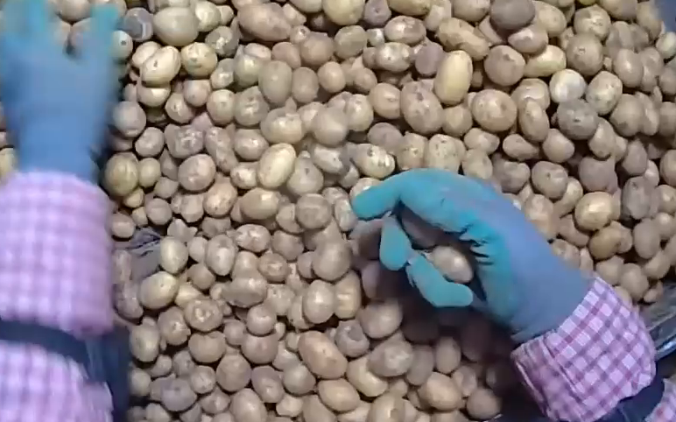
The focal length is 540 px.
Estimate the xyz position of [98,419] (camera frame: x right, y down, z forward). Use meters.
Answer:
(-0.147, 0.133, 0.299)

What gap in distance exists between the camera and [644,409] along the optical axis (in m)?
0.320

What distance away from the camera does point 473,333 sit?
1.546 ft

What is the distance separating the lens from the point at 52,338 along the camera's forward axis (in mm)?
284

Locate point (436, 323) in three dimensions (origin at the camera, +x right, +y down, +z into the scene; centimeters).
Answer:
(8.9, 9.6, 46.5)

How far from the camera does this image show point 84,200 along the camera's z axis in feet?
1.035

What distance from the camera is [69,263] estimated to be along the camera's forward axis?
0.300 metres

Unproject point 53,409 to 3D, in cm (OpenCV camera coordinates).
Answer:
(-16.2, 11.7, 26.7)

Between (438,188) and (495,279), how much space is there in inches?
2.82

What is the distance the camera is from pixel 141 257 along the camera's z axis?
0.513 meters

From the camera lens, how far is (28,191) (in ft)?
0.967

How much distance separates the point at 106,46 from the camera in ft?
1.178

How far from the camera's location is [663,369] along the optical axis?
617mm
